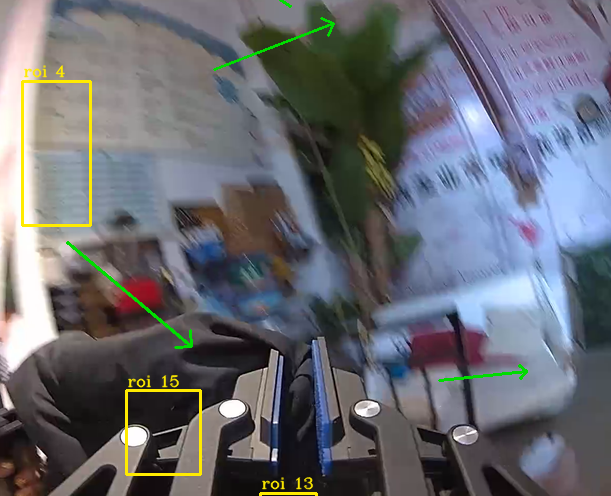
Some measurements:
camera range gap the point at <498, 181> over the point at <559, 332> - 2.7 feet.
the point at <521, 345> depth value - 4.5 feet.
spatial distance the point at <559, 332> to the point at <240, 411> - 5.9 feet.
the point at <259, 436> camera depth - 0.2 feet.
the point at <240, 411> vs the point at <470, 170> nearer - The point at <240, 411>.
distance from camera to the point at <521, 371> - 4.0 feet.
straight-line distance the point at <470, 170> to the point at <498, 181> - 0.8 feet.
